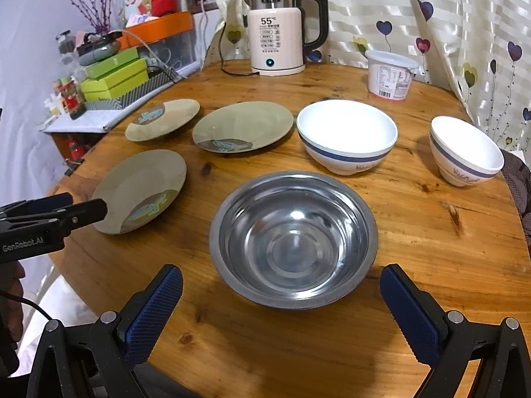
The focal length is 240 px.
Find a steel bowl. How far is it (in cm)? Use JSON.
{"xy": [293, 238], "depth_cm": 21.3}
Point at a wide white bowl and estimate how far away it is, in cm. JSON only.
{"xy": [346, 135], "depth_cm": 27.4}
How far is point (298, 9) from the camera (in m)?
0.439
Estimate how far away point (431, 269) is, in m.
0.181
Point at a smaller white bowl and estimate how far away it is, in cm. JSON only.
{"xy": [465, 150], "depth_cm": 25.0}
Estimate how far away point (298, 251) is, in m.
0.206
